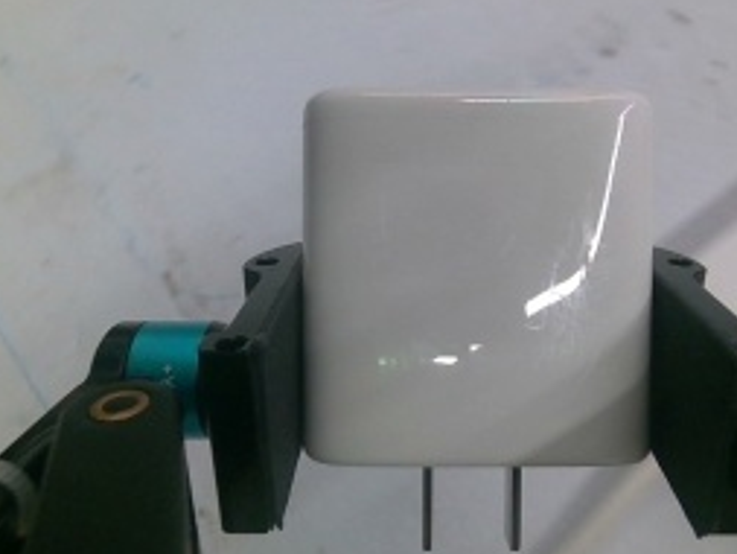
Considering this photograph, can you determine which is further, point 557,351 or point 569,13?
point 569,13

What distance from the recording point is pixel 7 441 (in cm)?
21.6

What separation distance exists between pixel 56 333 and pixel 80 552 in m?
0.188

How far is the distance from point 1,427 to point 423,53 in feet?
0.643

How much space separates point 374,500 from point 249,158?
0.414 ft

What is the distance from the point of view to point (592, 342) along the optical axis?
0.086m

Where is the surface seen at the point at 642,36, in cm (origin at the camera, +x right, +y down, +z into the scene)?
(10.4, -9.1, 23.3)

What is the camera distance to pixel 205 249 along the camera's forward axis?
0.225 metres

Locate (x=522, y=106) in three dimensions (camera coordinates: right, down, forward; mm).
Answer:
(22, -24, 87)

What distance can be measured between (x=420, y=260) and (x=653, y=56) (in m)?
0.192

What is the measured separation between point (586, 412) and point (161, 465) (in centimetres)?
5.6

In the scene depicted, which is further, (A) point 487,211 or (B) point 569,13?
(B) point 569,13

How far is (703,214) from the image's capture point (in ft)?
0.712

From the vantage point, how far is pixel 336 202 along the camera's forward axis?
8.9 cm

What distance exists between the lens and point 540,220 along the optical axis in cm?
8.7

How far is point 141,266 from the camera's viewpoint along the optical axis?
0.226 m

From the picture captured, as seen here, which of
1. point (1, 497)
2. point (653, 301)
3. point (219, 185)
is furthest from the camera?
point (219, 185)

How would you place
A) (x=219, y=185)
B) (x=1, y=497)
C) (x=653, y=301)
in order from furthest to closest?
(x=219, y=185)
(x=653, y=301)
(x=1, y=497)

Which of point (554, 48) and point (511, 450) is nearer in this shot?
point (511, 450)

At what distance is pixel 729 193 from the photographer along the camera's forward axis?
8.58 inches

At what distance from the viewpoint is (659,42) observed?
0.232 metres

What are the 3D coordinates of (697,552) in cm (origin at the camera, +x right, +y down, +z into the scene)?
(10.6, 8.9, 19.4)

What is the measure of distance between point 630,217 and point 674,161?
0.517ft
